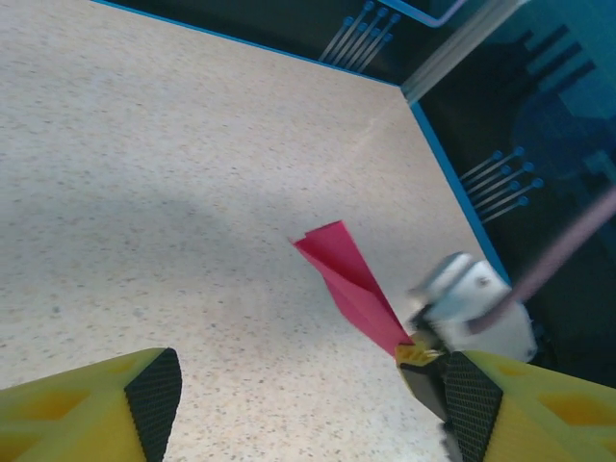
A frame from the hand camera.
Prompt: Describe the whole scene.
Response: A speckled, pale surface fills most of the view, bordered by dark panels with blue edging and circuit-like line patterns. A folded red piece lies near the middle, next to a blurry white and dark object. Yellow and black gripper fingers reach in from the bottom corners.

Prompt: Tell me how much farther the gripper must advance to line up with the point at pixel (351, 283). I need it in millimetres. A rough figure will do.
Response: ~185 mm

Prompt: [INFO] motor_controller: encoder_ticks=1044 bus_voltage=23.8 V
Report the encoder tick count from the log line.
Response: 1044 ticks

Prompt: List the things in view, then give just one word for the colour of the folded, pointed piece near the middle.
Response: Red

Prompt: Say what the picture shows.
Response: It shows a gripper's yellow and black fingers over a speckled pale surface, with a pointed red piece and a blurry white and dark object close by.

